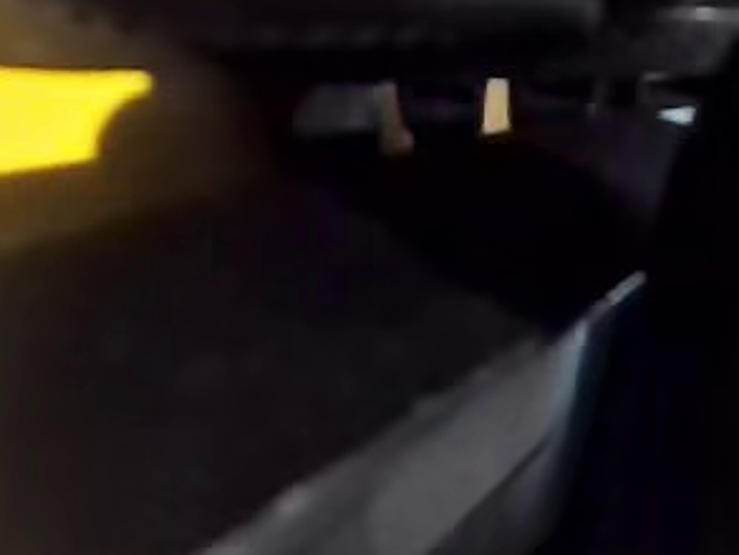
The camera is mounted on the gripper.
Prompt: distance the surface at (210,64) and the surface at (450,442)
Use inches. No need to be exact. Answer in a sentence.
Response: The distance of the surface at (210,64) from the surface at (450,442) is about 2 in.

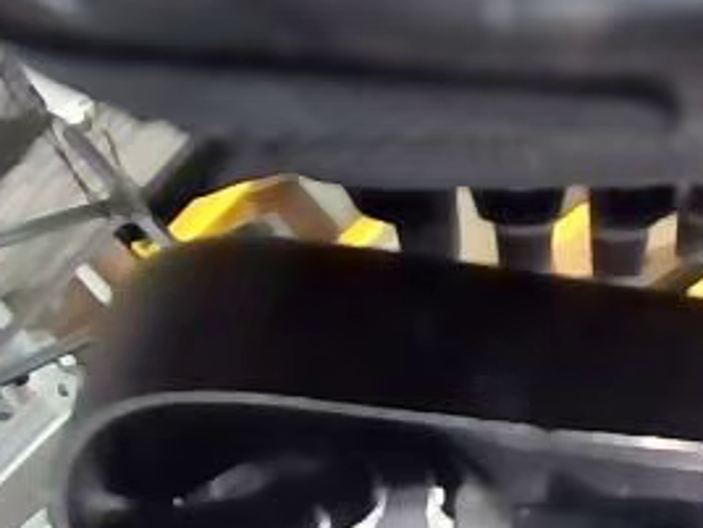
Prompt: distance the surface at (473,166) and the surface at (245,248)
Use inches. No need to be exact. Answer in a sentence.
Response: The distance of the surface at (473,166) from the surface at (245,248) is about 3 in.

